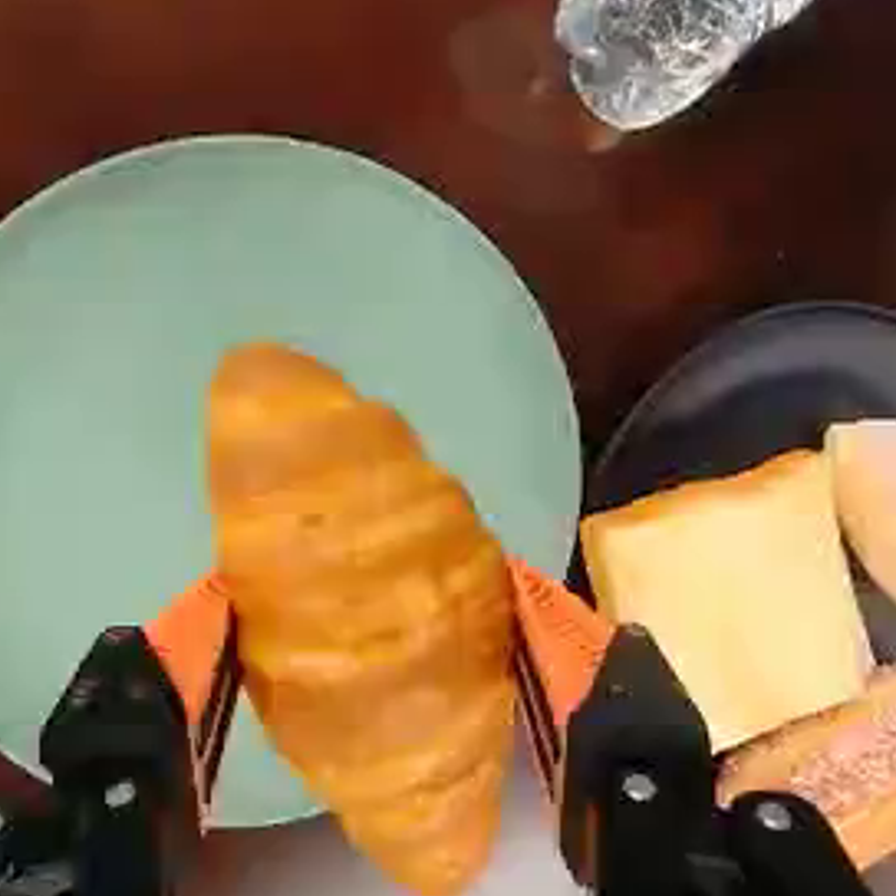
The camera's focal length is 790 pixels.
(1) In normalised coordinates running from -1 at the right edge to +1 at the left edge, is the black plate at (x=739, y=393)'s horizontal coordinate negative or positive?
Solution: Negative.
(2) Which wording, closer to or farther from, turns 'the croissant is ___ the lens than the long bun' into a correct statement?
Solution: Closer to.
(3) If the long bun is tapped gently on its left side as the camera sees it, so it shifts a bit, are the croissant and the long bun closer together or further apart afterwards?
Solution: Further apart.
